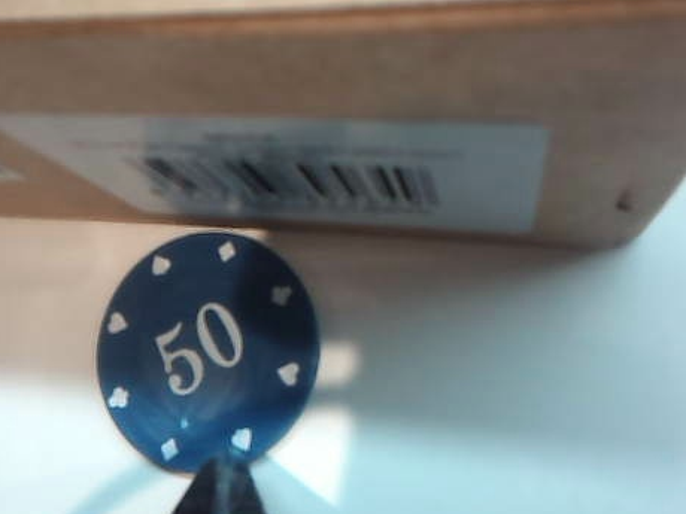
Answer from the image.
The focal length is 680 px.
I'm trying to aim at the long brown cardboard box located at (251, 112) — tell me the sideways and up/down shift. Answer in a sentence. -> Move 0.2 inches to the right and 2.2 inches up to align with the long brown cardboard box located at (251, 112).
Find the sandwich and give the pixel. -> This image doesn't seem to have a sandwich in it.
